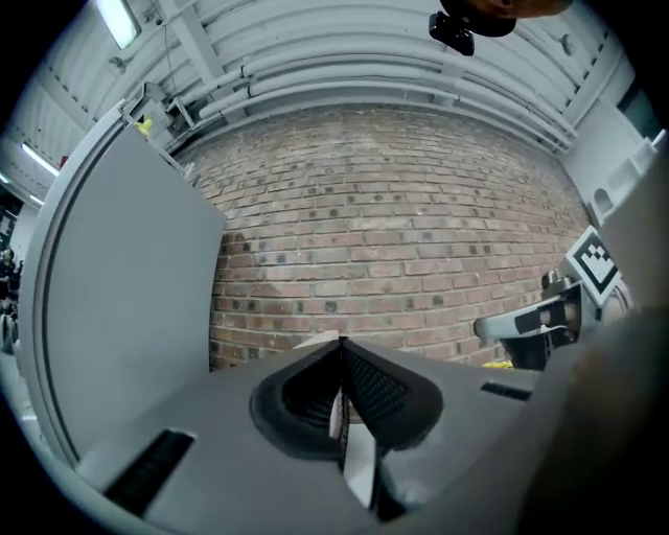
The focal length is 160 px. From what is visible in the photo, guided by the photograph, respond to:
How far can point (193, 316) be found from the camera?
38.9 cm

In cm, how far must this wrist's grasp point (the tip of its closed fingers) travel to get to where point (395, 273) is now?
44.8

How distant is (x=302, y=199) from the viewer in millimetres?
630

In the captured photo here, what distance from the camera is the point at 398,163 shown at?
2.119ft

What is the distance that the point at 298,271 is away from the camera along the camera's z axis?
54.6 cm

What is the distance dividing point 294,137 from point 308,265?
810 mm

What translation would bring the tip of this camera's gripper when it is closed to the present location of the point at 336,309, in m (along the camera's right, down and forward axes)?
(-0.009, 0.094, 0.391)

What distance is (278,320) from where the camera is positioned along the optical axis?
50.6cm

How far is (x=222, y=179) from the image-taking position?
73.8 centimetres

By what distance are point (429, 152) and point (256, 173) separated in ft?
3.014

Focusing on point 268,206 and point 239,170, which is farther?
point 239,170

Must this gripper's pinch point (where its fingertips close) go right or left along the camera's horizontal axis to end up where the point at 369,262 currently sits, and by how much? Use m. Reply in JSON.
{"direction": "right", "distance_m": 0.105}

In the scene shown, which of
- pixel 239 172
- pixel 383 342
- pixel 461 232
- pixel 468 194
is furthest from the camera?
pixel 239 172

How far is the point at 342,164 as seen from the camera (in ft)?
2.188

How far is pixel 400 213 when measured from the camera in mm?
572

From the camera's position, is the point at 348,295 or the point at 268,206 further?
the point at 268,206

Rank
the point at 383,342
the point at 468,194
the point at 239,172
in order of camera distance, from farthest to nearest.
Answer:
the point at 239,172
the point at 468,194
the point at 383,342

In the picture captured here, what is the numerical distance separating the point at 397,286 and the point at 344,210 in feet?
1.137

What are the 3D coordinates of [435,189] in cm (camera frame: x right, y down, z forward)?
(43.6, -33.2, 59.1)

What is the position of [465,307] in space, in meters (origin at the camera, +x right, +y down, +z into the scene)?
(0.458, 0.153, 0.458)

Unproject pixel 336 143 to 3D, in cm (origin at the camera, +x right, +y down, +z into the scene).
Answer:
(-0.2, -64.4, 71.8)

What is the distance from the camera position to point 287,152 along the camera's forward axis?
0.734 m

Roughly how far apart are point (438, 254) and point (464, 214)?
0.823ft

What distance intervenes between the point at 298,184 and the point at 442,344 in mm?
848

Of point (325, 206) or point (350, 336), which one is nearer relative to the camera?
point (350, 336)

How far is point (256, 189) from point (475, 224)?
1005 mm

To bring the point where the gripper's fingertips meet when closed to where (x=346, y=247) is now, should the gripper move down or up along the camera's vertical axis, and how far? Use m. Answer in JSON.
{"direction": "up", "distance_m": 0.116}
